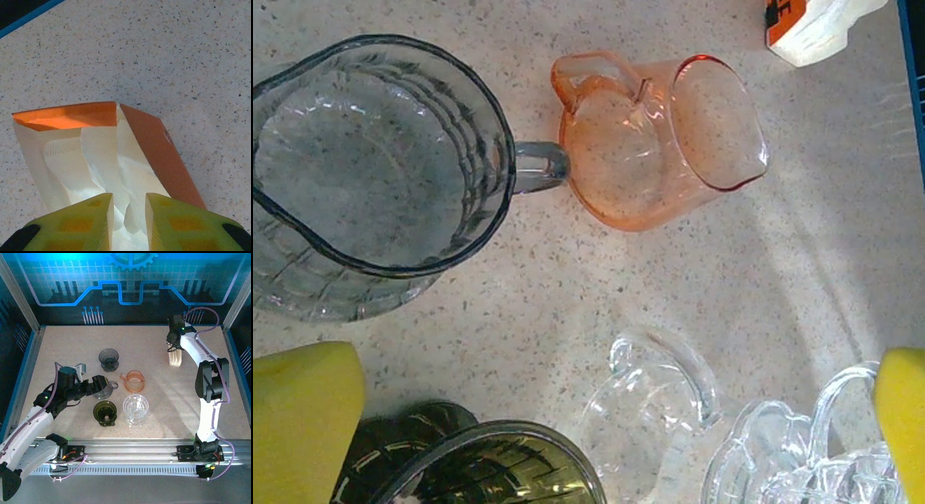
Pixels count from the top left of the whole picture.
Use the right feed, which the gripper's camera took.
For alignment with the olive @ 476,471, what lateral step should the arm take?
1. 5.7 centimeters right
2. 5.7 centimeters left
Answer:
2.
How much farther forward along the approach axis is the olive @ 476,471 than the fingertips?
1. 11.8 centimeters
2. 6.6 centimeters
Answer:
2.
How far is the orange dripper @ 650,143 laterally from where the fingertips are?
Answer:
1.6 centimeters right
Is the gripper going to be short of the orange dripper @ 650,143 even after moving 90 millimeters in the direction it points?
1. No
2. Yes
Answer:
2.
